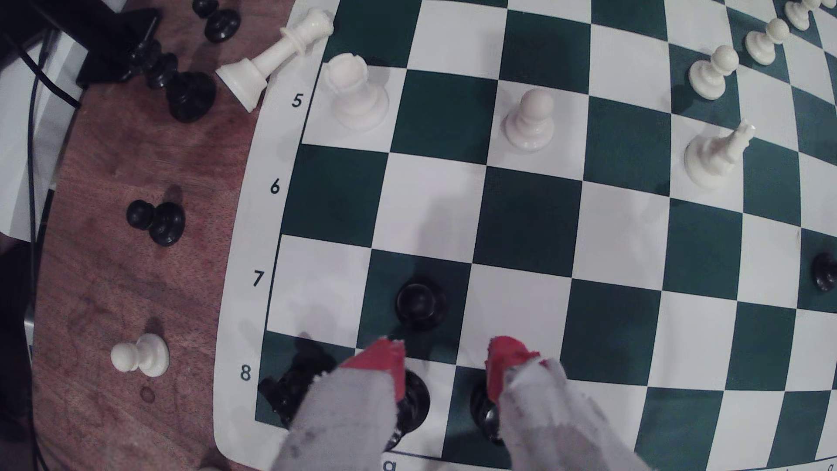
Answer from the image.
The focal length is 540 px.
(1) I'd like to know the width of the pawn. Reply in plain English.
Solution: Maybe 1.8 cm.
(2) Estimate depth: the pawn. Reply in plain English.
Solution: About 17.9 cm from the camera.
